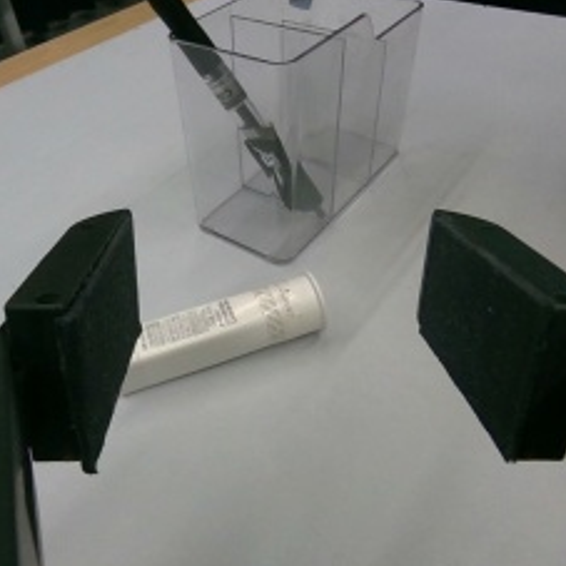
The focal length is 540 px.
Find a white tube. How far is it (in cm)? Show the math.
Pixel: (233, 327)
Edge pixels: (209, 304), (228, 361)
Size in the image = √((228 − 209)² + (361 − 304)²) = 60 px
Real size ≈ 2.4 cm
Distance from the camera = focal length × real size / size in the image = 540 × 2.4 / 60 = 21.6 cm
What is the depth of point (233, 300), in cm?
22.2
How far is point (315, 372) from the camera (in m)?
0.22
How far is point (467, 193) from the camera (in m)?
0.30
